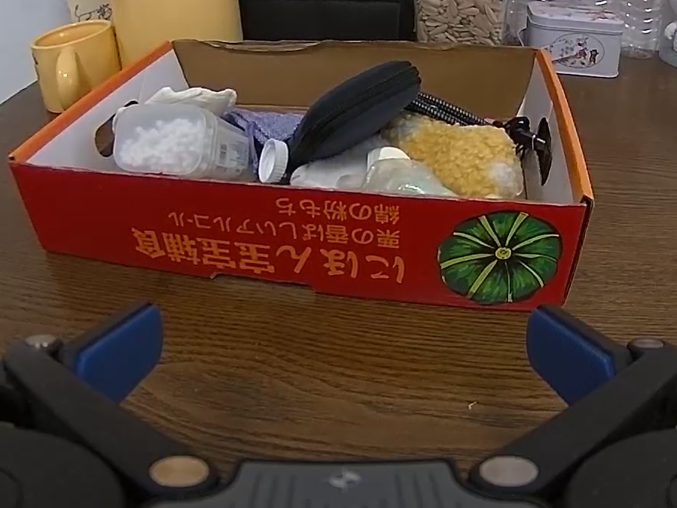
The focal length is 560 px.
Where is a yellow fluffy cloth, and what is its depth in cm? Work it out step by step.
Pixel: (477, 163)
Opposite edges: (403, 151), (520, 167)
Size in pixels = √((520 - 403)² + (167 - 151)²) = 118 px
Real size ≈ 6.8 cm
Distance from the camera = focal length × real size / size in pixels = 560 × 6.8 / 118 = 32.3 cm
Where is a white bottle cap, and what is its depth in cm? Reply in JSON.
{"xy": [272, 163], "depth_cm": 37.3}
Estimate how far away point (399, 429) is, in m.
0.220
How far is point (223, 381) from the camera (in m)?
0.246
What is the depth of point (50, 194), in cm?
30.1
